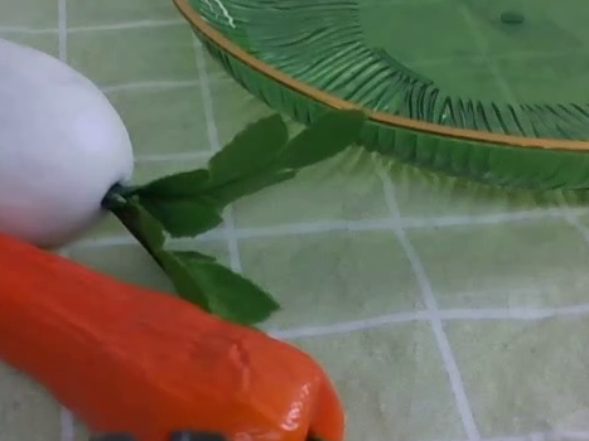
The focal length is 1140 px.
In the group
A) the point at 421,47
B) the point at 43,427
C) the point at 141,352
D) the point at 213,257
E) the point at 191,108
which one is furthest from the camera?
the point at 421,47

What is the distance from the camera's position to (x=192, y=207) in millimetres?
310

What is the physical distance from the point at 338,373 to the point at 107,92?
0.14 metres

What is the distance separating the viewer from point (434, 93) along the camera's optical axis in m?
0.38

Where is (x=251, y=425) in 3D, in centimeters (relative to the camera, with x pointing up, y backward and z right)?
(-4.1, -23.0, -0.9)

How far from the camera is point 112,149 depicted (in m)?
0.30

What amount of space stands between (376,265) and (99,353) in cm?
9.5

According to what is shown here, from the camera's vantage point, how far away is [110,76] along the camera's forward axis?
1.248 ft

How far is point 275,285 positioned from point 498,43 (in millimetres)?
141

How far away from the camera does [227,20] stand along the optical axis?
385 millimetres

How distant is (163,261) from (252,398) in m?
0.06

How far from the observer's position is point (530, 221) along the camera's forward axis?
0.33 meters

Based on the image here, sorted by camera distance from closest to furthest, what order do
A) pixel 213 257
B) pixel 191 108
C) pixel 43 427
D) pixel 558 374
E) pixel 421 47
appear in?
pixel 43 427 → pixel 558 374 → pixel 213 257 → pixel 191 108 → pixel 421 47

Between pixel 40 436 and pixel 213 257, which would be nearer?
pixel 40 436

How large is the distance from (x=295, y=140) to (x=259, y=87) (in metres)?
0.04

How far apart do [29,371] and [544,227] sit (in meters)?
0.15

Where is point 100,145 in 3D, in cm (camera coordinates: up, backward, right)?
(2.0, -30.1, -5.2)

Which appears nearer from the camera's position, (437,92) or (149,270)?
(149,270)

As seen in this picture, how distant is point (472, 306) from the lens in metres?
0.31

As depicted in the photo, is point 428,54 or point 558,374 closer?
point 558,374

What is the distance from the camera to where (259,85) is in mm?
331

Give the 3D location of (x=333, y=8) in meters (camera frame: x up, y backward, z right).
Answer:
(0.076, -0.412, 0.013)

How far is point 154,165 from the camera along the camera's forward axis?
34.6 centimetres
